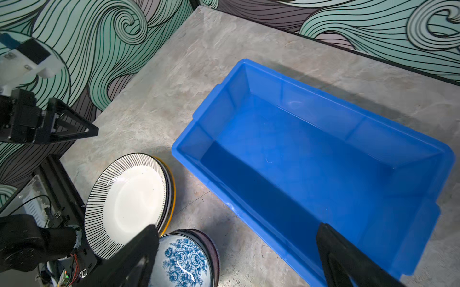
If the image were rotated by four quarter turns, would the geometric-patterned plate @ column 131, row 198 sit on the right or left? Left
Panning which way, right or left, would bring the blue plastic bin @ column 302, row 160 through the centre of the view before it exits? Right
Starting at the middle of the photo, does the path to the blue plastic bin @ column 302, row 160 head away from or towards the left border? Away from
Sweeping sideways from the photo's centre, which direction gets you to the edge without ever passing the geometric-patterned plate @ column 131, row 198, left or right? Right
